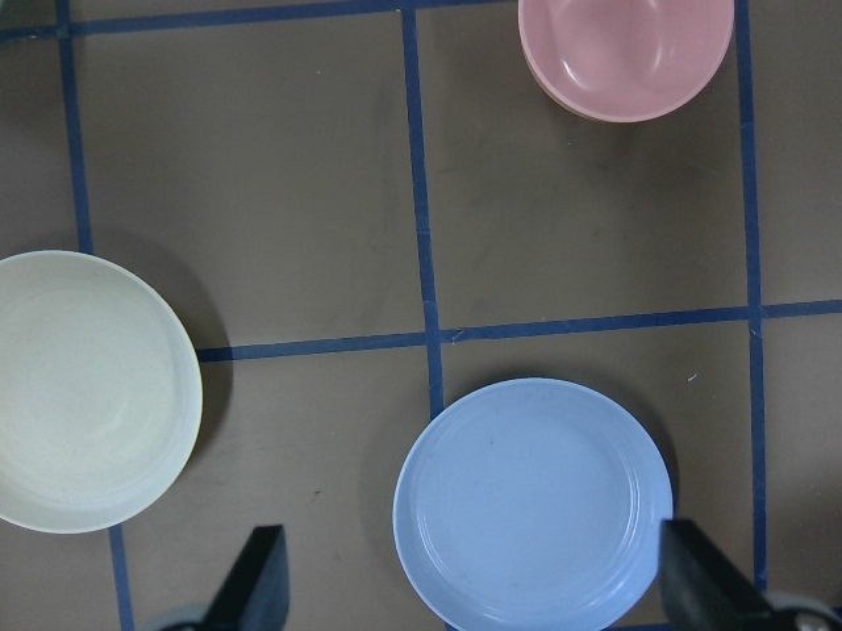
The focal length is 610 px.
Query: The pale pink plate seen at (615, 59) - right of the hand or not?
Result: Yes.
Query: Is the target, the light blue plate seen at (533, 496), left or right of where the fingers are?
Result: right
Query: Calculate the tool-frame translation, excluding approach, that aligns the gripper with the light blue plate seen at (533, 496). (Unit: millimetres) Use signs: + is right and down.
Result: 70, 111
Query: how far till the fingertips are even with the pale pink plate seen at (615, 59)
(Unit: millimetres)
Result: 295
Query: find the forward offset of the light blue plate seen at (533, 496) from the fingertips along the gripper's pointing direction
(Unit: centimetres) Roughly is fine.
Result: 29
